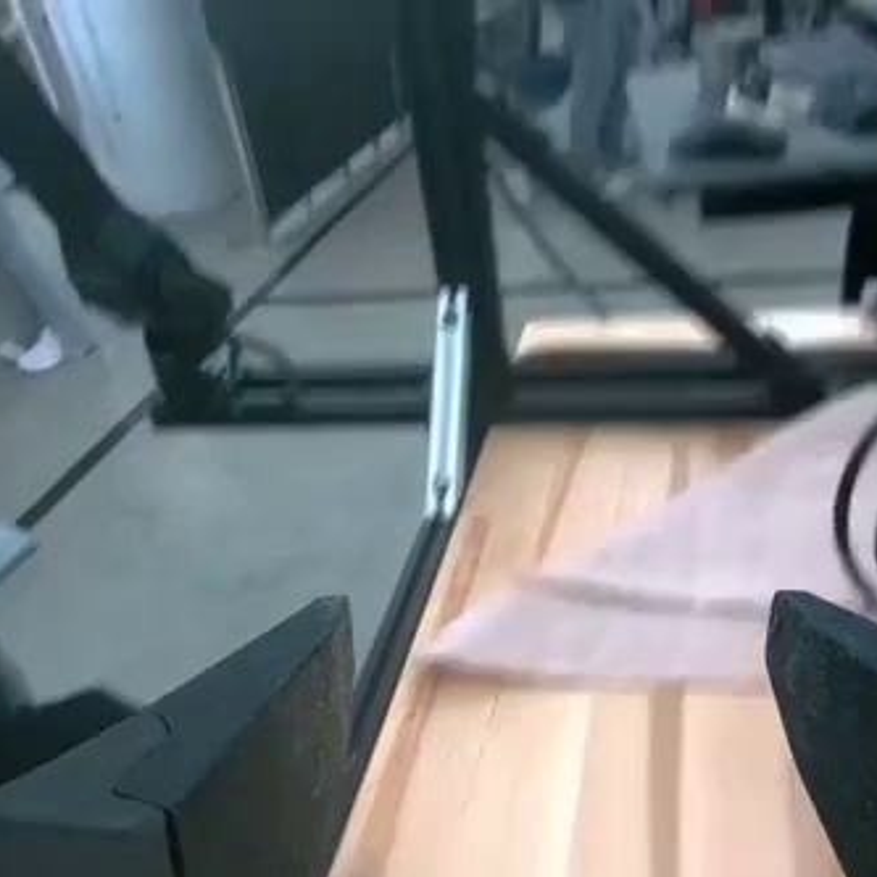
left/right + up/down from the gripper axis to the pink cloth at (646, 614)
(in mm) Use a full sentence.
Aligning the claw with the pink cloth at (646, 614) in the end effector's frame takes 75 mm right and 168 mm down.
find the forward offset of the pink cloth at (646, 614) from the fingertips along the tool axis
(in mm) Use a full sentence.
The remaining forward travel before the fingers are even with the pink cloth at (646, 614) is 296 mm.
